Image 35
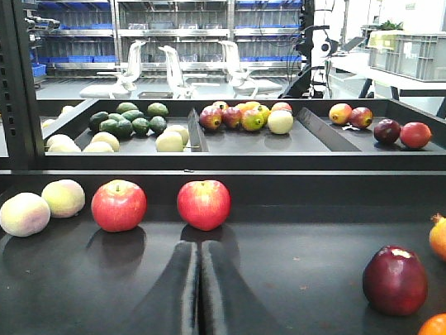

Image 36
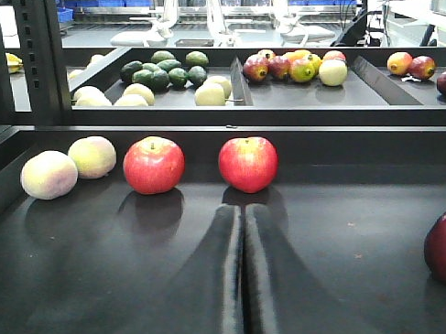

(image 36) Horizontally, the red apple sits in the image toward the left.
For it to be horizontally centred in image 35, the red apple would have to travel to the right.
